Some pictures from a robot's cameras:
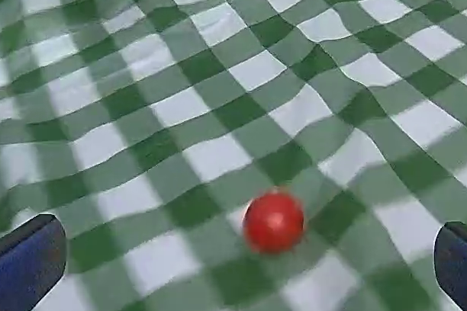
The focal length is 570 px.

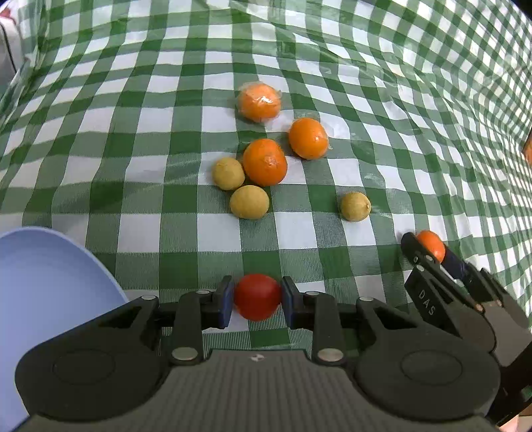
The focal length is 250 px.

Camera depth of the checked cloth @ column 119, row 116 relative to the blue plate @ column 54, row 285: farther.
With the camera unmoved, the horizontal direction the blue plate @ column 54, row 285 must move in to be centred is right.
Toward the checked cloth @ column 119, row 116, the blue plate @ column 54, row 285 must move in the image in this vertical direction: up.
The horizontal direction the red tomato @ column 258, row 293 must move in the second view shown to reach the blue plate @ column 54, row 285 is left.
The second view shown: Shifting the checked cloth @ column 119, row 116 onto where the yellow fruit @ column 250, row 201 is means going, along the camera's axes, 12.7cm right, 8.6cm down and 1.4cm back.
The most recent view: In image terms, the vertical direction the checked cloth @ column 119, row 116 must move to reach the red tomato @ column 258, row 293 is down.
